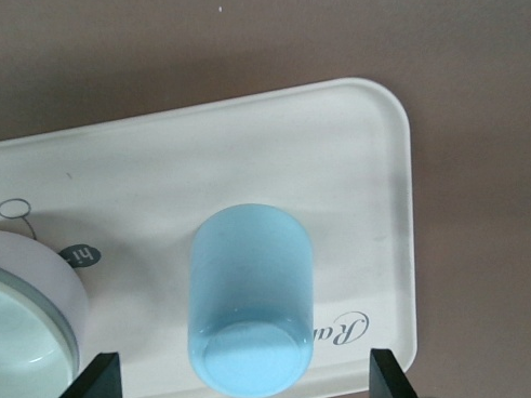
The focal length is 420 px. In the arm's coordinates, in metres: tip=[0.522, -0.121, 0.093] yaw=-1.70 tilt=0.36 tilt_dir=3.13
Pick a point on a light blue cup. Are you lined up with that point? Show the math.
Light blue cup: pixel (252, 269)
Spot straight below the gripper: (247, 337)
Error right in the picture: about 0.002 m
Error up in the picture: about 0.012 m
Picture right, in the arm's axes = (cos(yaw), sin(yaw)) = (cos(-1.70), sin(-1.70)) = (-0.129, -0.992)
Picture up, in the arm's axes = (-sin(yaw), cos(yaw)) = (0.992, -0.129)
Move = error right * picture right + error up * picture up = 0.002 * (-0.129, -0.992) + 0.012 * (0.992, -0.129) = (0.012, -0.004) m
Goal = tip + move = (0.522, -0.121) + (0.012, -0.004) = (0.534, -0.125) m
Distance to move = sqrt(0.012^2 + (-0.004)^2) = 0.013 m
Lined up (within 0.02 m)? 0.013 < 0.02, so yes
